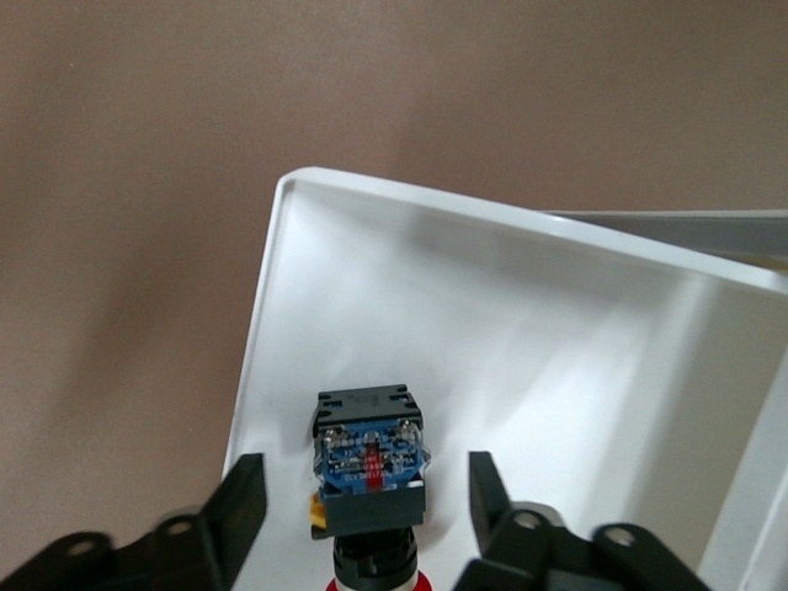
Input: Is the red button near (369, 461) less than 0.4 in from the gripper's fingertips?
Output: No
